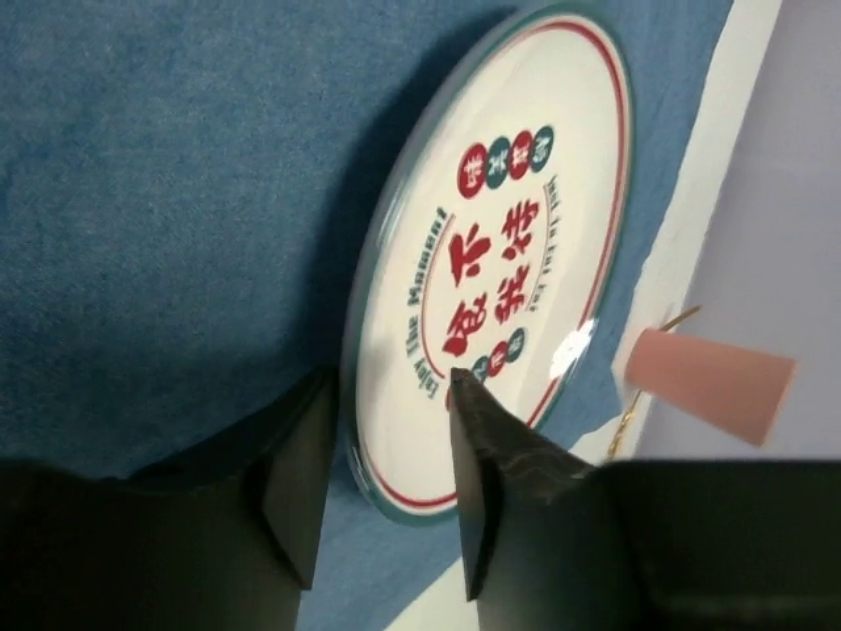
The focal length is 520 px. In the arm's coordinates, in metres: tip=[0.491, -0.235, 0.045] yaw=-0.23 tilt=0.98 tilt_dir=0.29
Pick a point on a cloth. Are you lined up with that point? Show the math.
Cloth: pixel (200, 150)
Going straight down, the gripper lands at: (370, 369)
Offset right in the image ≈ -0.038 m
Offset up in the image ≈ 0.066 m
Image right, in the arm's axes = (cos(yaw), sin(yaw)) = (cos(-0.23), sin(-0.23)) = (0.974, -0.228)
Image up, in the arm's axes = (-sin(yaw), cos(yaw)) = (0.228, 0.974)
Move = offset right × image right + offset up × image up = -0.038 × (0.974, -0.228) + 0.066 × (0.228, 0.974) = (-0.022, 0.073) m
New position = tip + move = (0.491, -0.235) + (-0.022, 0.073) = (0.469, -0.162) m
Distance to move = √((-0.022)² + 0.073²) = 0.076 m
Lined up (within 0.02 m)? 0.076 ≥ 0.02, so no
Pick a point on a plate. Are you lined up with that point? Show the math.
Plate: pixel (486, 262)
Going straight down, the gripper lands at: (370, 369)
Offset right in the image ≈ 0.077 m
Offset up in the image ≈ 0.010 m
Image right, in the arm's axes = (cos(yaw), sin(yaw)) = (cos(-0.23), sin(-0.23)) = (0.974, -0.228)
Image up, in the arm's axes = (-sin(yaw), cos(yaw)) = (0.228, 0.974)
Move = offset right × image right + offset up × image up = 0.077 × (0.974, -0.228) + 0.010 × (0.228, 0.974) = (0.077, -0.008) m
New position = tip + move = (0.491, -0.235) + (0.077, -0.008) = (0.568, -0.243) m
Distance to move = √(0.077² + (-0.008)²) = 0.077 m
Lined up (within 0.02 m)? 0.077 ≥ 0.02, so no
